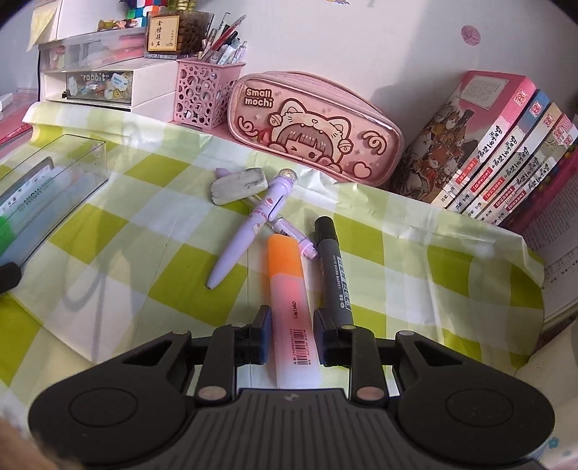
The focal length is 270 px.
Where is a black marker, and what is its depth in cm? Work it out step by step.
Position in the image: (332, 264)
Edges: (321, 273), (343, 269)
Span in pixels = √((343 − 321)² + (273 − 269)²) = 22 px
Physical span ≈ 1.7 cm
Distance = focal length × physical span / span in pixels = 270 × 1.7 / 22 = 20.9 cm
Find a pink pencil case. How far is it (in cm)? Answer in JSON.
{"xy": [314, 134], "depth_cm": 29.4}
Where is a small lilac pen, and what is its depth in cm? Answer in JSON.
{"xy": [292, 235], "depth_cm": 21.3}
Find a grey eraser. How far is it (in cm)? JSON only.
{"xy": [238, 186], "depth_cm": 22.7}
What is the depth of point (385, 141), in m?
0.285
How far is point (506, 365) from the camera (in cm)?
18.4
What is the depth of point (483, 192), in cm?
21.0
